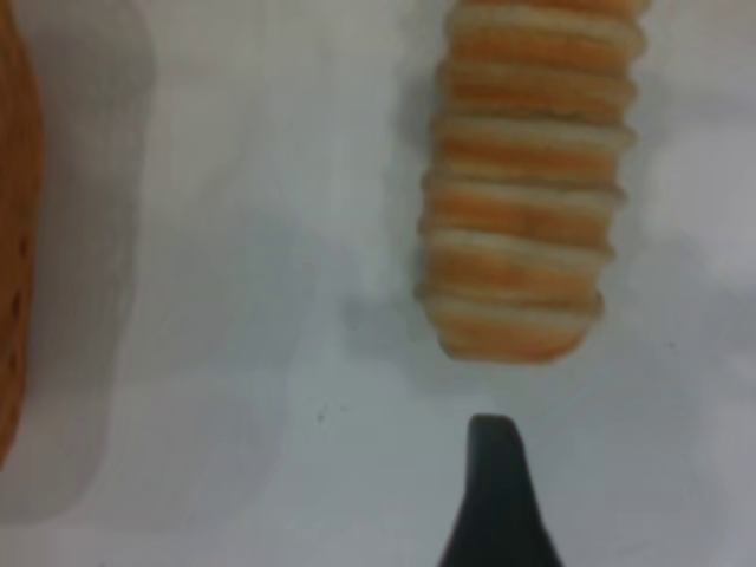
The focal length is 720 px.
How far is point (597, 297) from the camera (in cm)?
22.6
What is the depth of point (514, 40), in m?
0.207
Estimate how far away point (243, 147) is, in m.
0.251
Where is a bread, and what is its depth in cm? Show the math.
Pixel: (532, 136)
Endpoints: (431, 165), (617, 186)
Apparent span = √((617 − 431)² + (186 − 165)²) = 187 px
Actual span ≈ 5.6 cm
Distance from the camera = focal length × actual span / apparent span = 720 × 5.6 / 187 = 21.6 cm
